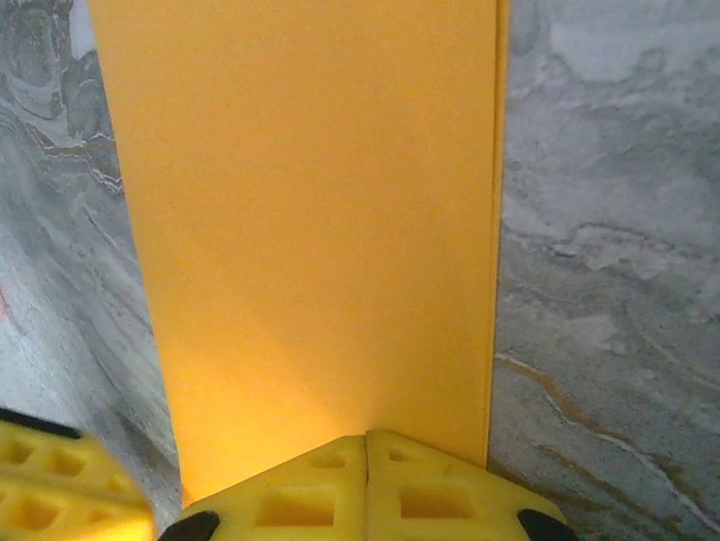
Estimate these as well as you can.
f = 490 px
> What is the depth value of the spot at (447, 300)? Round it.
8 centimetres
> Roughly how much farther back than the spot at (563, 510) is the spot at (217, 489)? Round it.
7 centimetres
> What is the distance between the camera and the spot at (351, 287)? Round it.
9 centimetres
